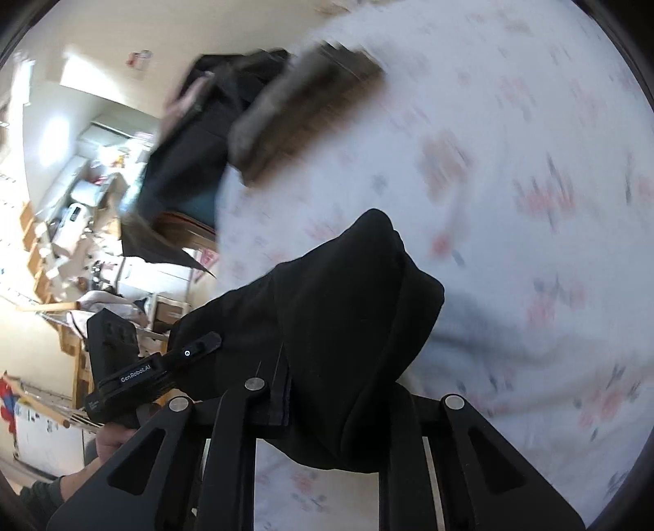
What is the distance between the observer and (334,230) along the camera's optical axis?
0.280m

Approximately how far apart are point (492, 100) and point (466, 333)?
22.5 centimetres

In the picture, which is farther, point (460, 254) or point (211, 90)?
point (211, 90)

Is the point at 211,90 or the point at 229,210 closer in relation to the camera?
the point at 229,210

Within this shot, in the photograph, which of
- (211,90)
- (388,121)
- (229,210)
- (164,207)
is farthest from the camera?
(211,90)

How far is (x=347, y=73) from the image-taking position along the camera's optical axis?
28.1 centimetres

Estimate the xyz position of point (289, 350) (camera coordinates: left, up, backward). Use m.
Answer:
(0.010, -0.030, -0.092)

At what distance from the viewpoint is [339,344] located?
3.34 inches

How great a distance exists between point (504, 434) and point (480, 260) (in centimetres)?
12.1

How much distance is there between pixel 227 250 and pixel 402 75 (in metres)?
0.449

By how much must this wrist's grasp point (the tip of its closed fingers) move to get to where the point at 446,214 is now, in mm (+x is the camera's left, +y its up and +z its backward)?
(-105, 83, -54)

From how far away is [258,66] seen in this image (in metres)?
0.729

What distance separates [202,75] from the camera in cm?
99.0

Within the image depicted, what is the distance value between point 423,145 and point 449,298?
16.1cm

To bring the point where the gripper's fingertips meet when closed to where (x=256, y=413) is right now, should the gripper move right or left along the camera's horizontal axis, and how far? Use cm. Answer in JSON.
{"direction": "left", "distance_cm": 2.0}

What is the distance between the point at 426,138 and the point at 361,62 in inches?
7.08

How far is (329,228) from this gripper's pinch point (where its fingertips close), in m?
0.181

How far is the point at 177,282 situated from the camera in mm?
2414

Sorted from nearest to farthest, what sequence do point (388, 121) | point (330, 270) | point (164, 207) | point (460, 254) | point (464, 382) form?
point (330, 270) → point (464, 382) → point (460, 254) → point (388, 121) → point (164, 207)

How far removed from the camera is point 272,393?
0.254 ft

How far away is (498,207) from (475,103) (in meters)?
0.129

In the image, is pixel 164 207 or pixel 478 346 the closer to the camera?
pixel 478 346

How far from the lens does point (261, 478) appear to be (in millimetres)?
219

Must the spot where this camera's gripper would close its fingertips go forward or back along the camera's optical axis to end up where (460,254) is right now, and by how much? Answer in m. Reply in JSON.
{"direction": "forward", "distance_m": 0.037}

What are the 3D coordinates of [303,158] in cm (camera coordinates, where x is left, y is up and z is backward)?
(2.2, 19.3, -39.9)

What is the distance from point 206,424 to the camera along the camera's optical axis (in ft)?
0.204

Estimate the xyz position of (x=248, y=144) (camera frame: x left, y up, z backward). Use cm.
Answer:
(11.9, 22.1, -38.9)
